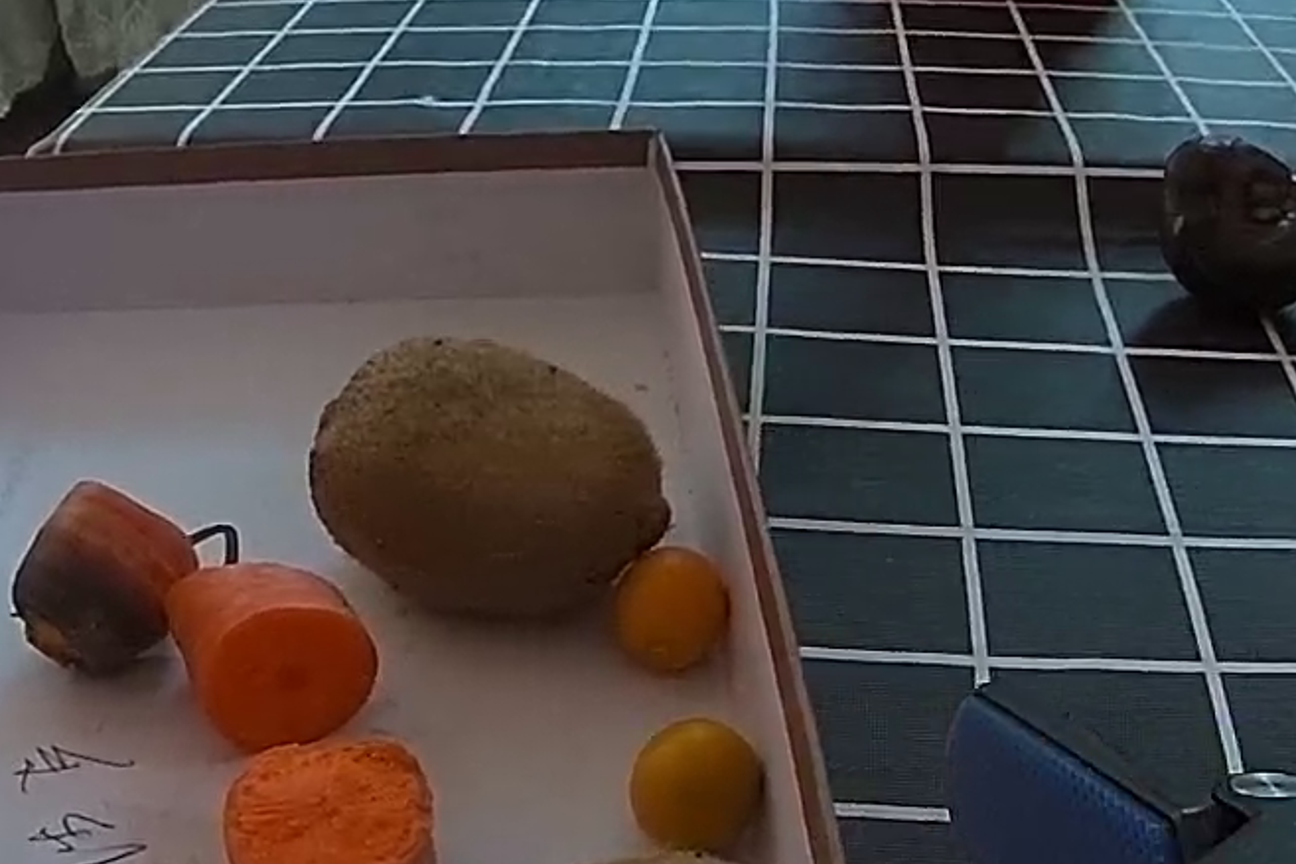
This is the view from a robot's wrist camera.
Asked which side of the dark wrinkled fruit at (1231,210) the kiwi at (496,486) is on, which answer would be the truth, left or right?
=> left
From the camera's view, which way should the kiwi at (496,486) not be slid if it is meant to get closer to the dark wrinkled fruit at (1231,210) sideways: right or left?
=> left
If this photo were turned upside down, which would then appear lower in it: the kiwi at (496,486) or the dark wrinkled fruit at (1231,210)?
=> the dark wrinkled fruit
